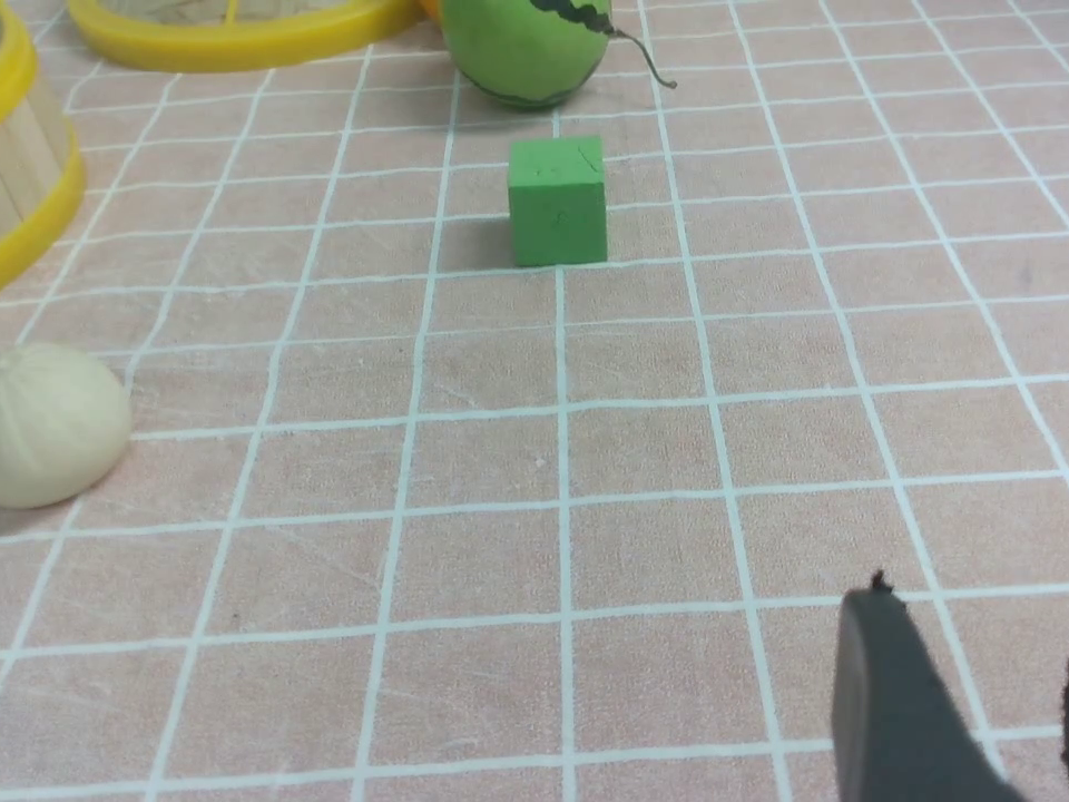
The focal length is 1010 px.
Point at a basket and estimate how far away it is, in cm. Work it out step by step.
Position in the image: (155, 35)
Endpoints: (82, 36), (392, 36)
Size in the image = 392 - 82 = 310 px
Actual size ~ 16.2 cm
Depth = focal length * actual size / size in the image = 1010 * 16.2 / 310 = 52.8 cm
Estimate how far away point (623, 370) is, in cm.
33.5
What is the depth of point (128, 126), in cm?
47.9
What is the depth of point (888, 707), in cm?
8.8
